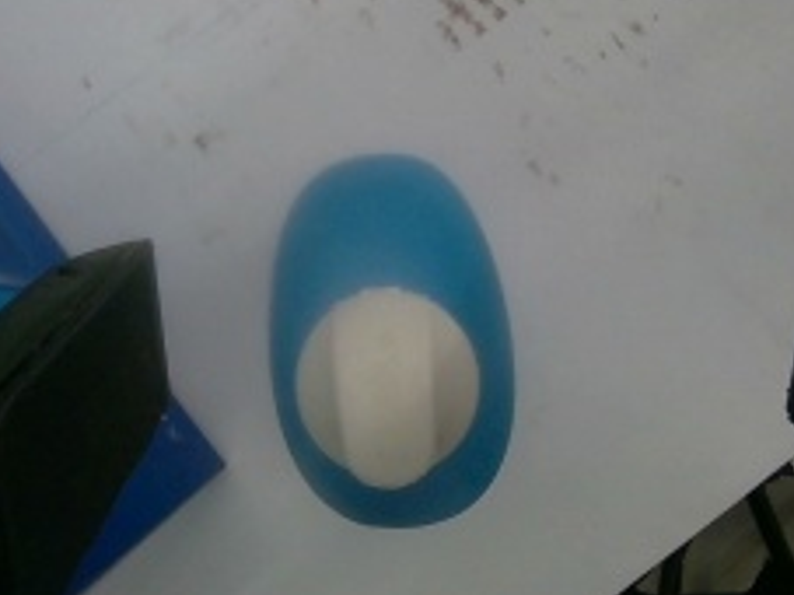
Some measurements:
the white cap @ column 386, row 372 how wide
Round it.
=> 3 cm.
